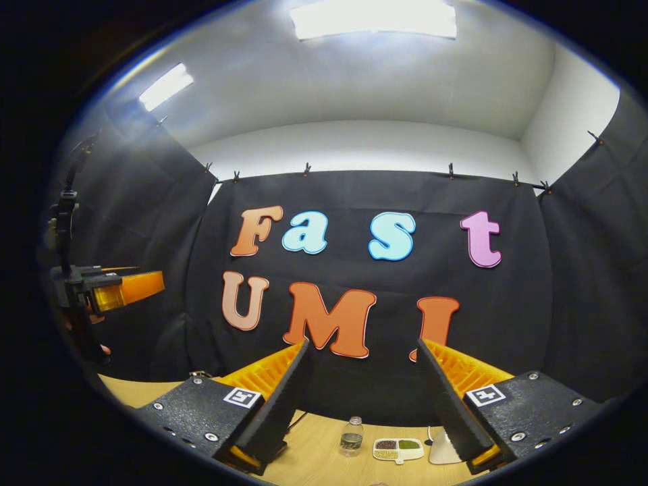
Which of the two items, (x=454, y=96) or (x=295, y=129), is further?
(x=295, y=129)

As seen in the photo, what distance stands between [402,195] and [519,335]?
833 millimetres

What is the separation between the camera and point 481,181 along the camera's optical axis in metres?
0.766

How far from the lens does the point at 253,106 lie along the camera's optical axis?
2225 mm

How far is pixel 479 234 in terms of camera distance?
2.238ft

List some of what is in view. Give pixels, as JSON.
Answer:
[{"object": "divided dish", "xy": [398, 449]}, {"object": "small bottle", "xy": [352, 435]}]

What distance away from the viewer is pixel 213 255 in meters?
0.958

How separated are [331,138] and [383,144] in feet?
2.094

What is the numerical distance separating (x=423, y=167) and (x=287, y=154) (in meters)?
1.562

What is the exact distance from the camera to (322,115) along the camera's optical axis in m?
2.389

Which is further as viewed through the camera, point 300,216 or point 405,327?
point 300,216

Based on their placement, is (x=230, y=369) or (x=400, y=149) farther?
(x=400, y=149)

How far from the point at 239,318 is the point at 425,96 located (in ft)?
9.117

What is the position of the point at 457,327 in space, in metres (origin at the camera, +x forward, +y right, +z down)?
(0.603, 0.462, 0.345)

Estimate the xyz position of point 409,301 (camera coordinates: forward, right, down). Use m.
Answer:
(0.699, 0.298, 0.237)

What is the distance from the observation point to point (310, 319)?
0.779m

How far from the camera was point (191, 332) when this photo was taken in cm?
80.5

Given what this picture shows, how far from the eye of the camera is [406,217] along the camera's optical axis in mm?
808
